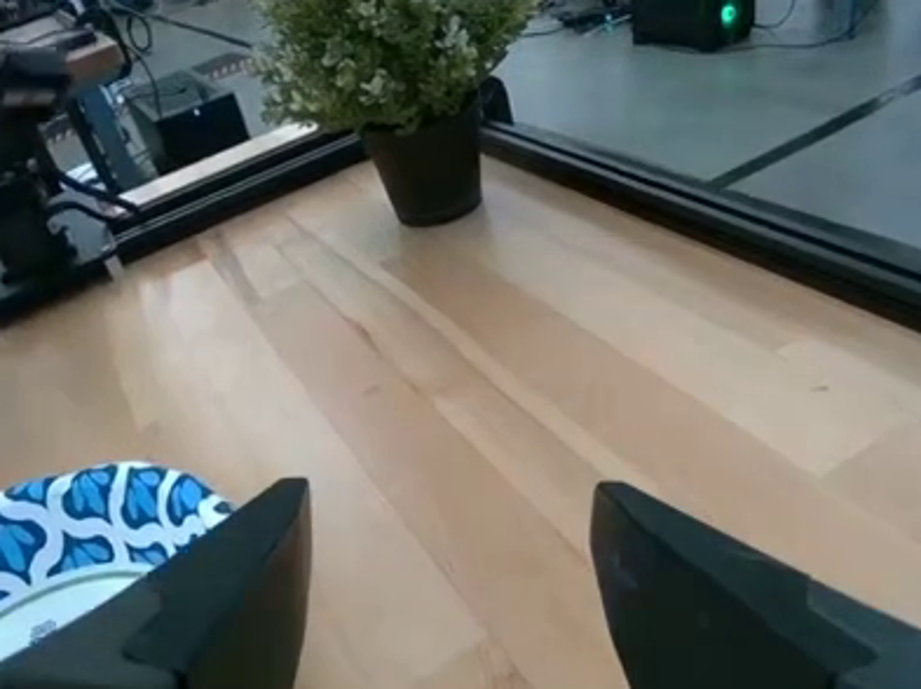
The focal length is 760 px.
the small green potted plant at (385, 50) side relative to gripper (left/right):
left
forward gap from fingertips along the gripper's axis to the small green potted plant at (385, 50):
39.0 cm
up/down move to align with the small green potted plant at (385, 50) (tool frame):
9.0 cm up
